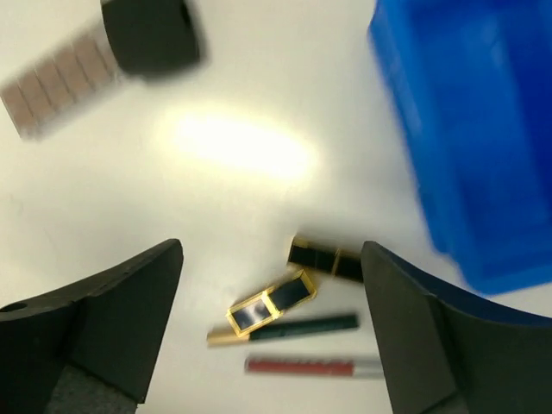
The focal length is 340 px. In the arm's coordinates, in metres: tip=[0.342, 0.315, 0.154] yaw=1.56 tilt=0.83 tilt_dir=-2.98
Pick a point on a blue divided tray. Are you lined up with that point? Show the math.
Blue divided tray: pixel (467, 64)
Where the gripper would land, going straight down: (308, 219)
Error right in the image ≈ 0.119 m
Error up in the image ≈ 0.119 m
Image right, in the arm's axes = (cos(yaw), sin(yaw)) = (cos(1.56), sin(1.56)) = (0.011, 1.000)
Image up, in the arm's axes = (-sin(yaw), cos(yaw)) = (-1.000, 0.011)
Move = error right × image right + error up × image up = 0.119 × (0.011, 1.000) + 0.119 × (-1.000, 0.011) = (-0.118, 0.120) m
Goal = tip + move = (0.342, 0.315) + (-0.118, 0.120) = (0.224, 0.435) m
Length of the move = √((-0.118)² + 0.120²) = 0.168 m
Lined up (within 0.02 m)? 0.168 ≥ 0.02, so no
